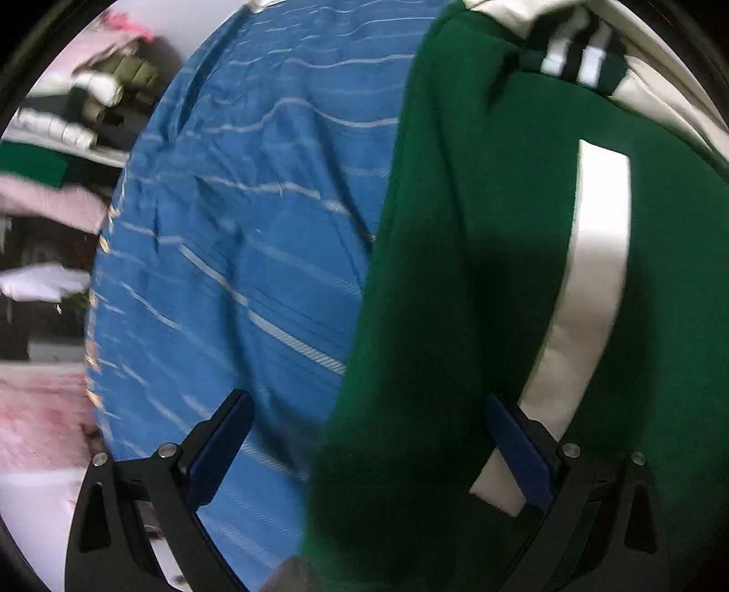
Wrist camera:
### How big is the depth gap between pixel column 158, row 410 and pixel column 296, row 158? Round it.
2 cm

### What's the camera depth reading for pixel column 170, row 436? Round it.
16 cm

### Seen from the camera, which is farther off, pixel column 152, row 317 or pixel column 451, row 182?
pixel column 152, row 317

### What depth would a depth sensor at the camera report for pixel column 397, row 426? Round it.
10 cm

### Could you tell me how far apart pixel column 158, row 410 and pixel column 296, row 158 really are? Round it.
22 cm

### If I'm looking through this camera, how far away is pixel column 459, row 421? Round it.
10 cm

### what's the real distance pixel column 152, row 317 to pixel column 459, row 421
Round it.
23 cm

